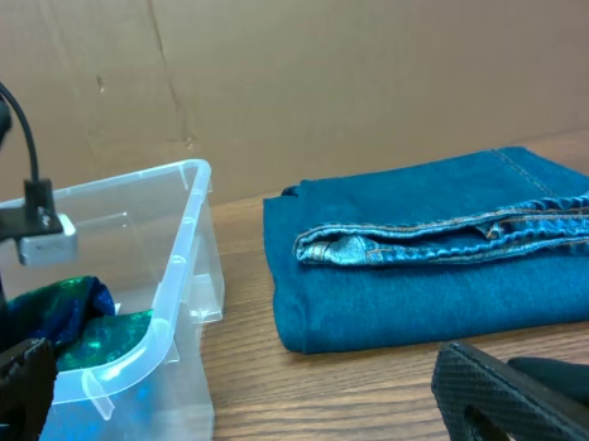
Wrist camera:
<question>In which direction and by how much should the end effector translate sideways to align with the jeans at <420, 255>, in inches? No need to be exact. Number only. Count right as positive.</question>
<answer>+5</answer>
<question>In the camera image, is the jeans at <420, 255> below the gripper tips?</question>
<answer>no</answer>
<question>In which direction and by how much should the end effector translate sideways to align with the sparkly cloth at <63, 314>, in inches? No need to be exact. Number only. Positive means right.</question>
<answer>-5</answer>
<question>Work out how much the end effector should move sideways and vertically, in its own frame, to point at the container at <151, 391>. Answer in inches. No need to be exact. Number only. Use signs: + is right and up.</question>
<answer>-2, -4</answer>
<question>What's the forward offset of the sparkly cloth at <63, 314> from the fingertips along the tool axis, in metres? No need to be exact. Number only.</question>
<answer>0.17</answer>
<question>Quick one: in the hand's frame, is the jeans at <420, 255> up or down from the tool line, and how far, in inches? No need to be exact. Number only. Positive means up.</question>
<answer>-4</answer>
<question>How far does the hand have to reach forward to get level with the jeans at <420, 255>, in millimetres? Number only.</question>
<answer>207</answer>
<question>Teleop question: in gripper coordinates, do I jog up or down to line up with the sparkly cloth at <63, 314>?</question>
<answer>down</answer>
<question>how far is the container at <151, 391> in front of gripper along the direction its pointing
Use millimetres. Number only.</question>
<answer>83</answer>
